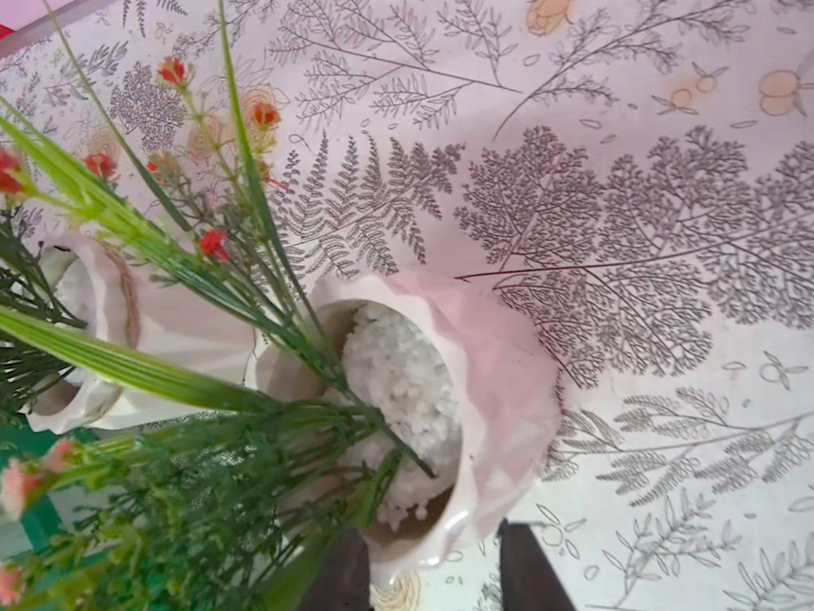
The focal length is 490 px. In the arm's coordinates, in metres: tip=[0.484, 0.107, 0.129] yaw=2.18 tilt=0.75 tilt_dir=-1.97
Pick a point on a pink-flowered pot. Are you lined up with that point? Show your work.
Pink-flowered pot: pixel (495, 395)
Spot straight below the gripper: (521, 488)
Error right in the picture ≈ -0.004 m
Error up in the picture ≈ 0.026 m
Picture right, in the arm's axes = (cos(yaw), sin(yaw)) = (cos(2.18), sin(2.18)) = (-0.572, 0.820)
Picture up, in the arm's axes = (-sin(yaw), cos(yaw)) = (-0.820, -0.572)
Move = error right × picture right + error up × picture up = -0.004 × (-0.572, 0.820) + 0.026 × (-0.820, -0.572) = (-0.019, -0.018) m
New position = tip + move = (0.484, 0.107) + (-0.019, -0.018) = (0.465, 0.089) m
Length of the move = √((-0.019)² + (-0.018)²) = 0.026 m
Lined up (within 0.02 m)? 0.026 ≥ 0.02, so no
